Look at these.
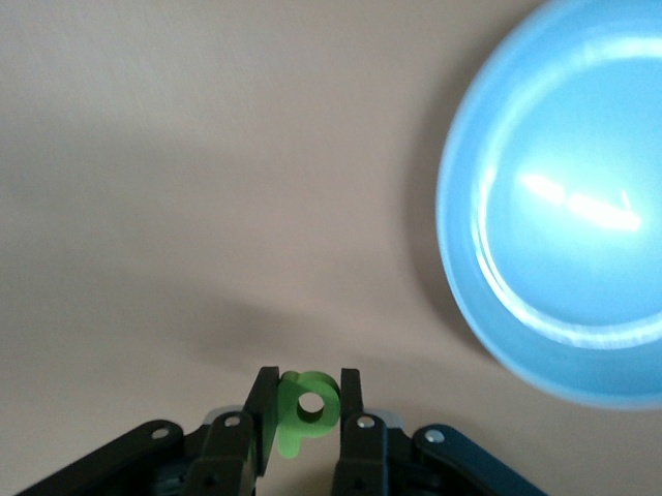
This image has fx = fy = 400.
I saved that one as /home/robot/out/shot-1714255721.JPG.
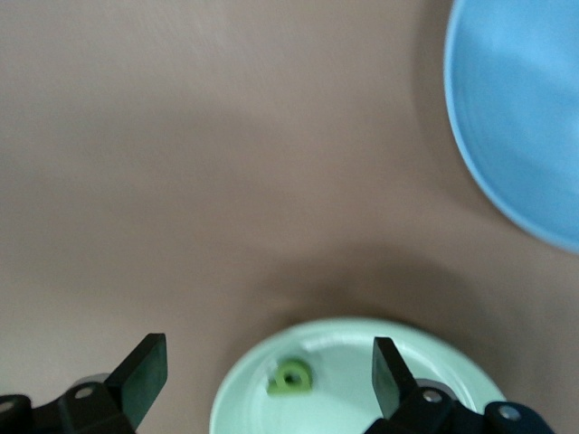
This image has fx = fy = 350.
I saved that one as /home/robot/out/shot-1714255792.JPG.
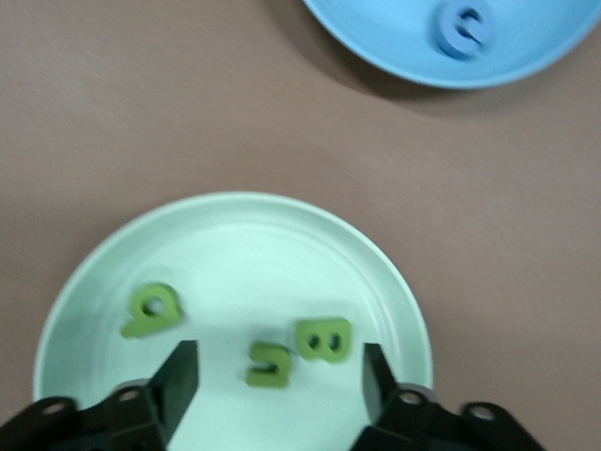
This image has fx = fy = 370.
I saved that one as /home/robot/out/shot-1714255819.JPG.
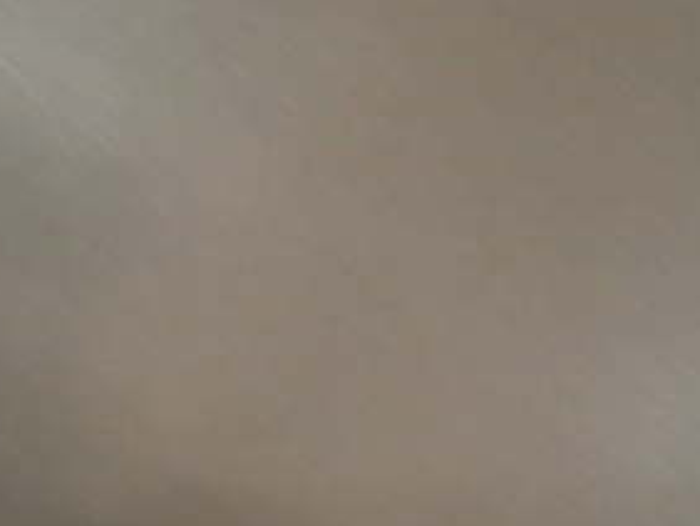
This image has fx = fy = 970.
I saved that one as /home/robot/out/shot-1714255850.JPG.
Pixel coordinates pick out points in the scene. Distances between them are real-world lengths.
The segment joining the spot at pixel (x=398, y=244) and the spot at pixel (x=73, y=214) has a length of 60 mm.
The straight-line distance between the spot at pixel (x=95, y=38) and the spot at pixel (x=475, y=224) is 78 mm.
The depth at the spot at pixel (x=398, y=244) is 178 mm.
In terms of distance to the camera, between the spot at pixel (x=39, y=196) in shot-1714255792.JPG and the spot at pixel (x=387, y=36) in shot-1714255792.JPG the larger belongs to the spot at pixel (x=39, y=196) in shot-1714255792.JPG.
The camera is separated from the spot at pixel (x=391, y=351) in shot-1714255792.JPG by 134 mm.
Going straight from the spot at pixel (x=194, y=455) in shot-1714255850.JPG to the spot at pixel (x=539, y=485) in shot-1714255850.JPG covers 64 mm.
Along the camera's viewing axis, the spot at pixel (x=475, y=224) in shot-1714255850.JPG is 179 mm out.
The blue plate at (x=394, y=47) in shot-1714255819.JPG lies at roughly 196 mm from the camera.
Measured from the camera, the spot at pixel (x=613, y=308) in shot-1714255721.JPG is 208 mm away.
